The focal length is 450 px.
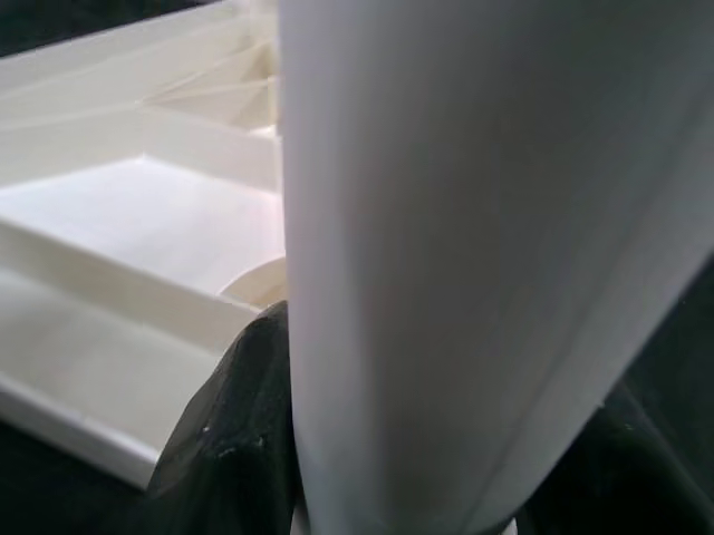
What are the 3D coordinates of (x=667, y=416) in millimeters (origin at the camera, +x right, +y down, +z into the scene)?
(113, 56, 163)

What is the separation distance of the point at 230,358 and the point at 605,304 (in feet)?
0.170

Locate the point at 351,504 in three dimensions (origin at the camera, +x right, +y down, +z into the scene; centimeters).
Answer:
(-0.1, 3.3, 6.1)

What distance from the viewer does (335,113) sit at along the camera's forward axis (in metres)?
0.053

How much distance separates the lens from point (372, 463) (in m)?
0.057

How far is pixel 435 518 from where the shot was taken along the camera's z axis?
0.059 m

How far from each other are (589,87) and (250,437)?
5.4 cm

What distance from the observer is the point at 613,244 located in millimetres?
51

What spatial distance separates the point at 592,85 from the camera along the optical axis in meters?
0.043

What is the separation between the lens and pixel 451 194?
0.158 ft

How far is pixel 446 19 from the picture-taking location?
4.2 centimetres

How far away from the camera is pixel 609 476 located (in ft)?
0.188

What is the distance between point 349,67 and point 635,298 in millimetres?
45
